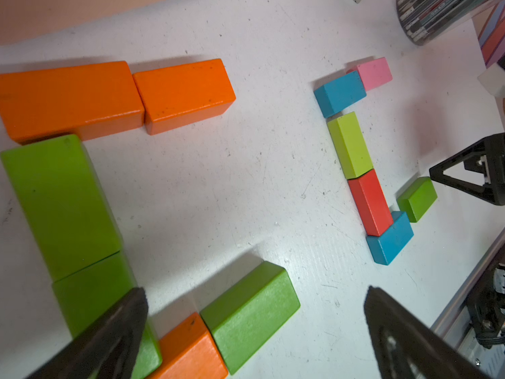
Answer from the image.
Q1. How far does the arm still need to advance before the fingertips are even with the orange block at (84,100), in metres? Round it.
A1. 0.06m.

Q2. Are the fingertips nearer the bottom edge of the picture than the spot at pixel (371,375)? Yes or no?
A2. No.

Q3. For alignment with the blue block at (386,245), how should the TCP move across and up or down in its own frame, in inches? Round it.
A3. Right: 5in and down: 3in.

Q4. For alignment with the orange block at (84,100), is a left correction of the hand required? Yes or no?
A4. Yes.

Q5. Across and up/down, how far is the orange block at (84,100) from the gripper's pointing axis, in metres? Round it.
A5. Left: 0.09m and up: 0.07m.

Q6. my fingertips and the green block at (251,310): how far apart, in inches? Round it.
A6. 2in.

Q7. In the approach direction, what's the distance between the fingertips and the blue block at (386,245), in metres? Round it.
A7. 0.11m.

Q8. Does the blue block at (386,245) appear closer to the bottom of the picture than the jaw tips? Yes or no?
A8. No.

